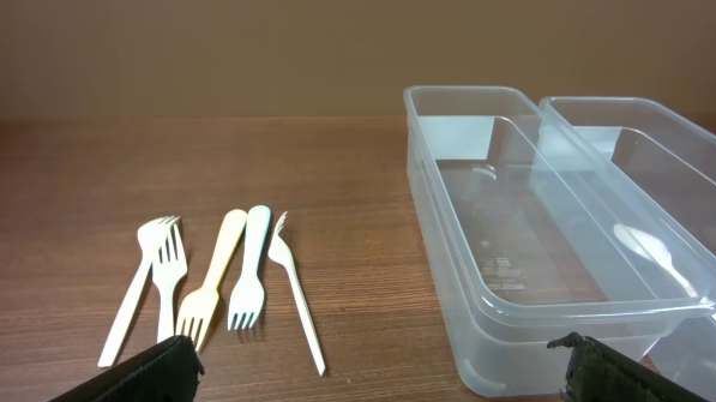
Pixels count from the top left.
When packing items in order from the camera's right side to its left side, would the gripper be packed before the forks at 216,282? -> yes
A crop window starts centred on the image; to move it farther from the forks at 216,282, should it slide left or right? -> right
